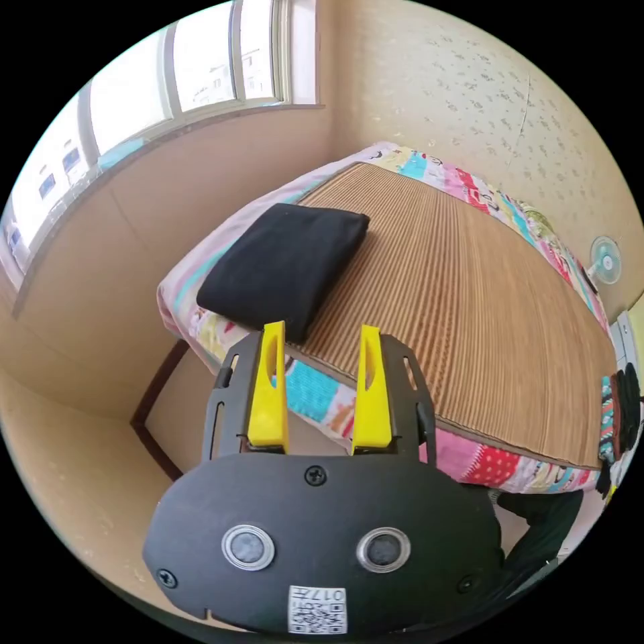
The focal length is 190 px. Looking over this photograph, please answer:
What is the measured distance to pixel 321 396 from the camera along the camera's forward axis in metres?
0.240

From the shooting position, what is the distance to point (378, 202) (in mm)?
448

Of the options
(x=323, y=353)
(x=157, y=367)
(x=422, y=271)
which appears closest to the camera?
(x=323, y=353)

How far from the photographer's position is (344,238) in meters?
0.293

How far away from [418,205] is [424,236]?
176 millimetres

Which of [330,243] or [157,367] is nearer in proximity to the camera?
[330,243]

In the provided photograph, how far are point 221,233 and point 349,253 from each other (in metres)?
0.308

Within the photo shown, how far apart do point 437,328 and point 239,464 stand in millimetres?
321

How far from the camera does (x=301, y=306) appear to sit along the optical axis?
0.245 meters

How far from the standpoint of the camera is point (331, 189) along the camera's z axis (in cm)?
46.5

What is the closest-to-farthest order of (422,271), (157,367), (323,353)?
(323,353) < (422,271) < (157,367)

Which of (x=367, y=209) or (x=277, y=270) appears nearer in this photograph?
(x=277, y=270)

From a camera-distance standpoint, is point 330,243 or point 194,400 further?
point 194,400

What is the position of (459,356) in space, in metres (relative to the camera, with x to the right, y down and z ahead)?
(0.217, 0.045, 0.261)

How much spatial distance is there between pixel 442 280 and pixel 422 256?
2.66 inches

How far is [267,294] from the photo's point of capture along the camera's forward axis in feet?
0.837

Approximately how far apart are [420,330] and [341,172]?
618 mm

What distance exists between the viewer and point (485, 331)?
282 mm

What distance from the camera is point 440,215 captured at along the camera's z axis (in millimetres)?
452

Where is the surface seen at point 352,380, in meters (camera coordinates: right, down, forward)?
(0.036, 0.068, 0.243)

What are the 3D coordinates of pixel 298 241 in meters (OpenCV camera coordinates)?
(-0.045, -0.144, 0.294)

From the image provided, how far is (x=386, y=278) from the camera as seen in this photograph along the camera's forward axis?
12.70 inches

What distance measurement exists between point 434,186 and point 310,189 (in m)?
0.537
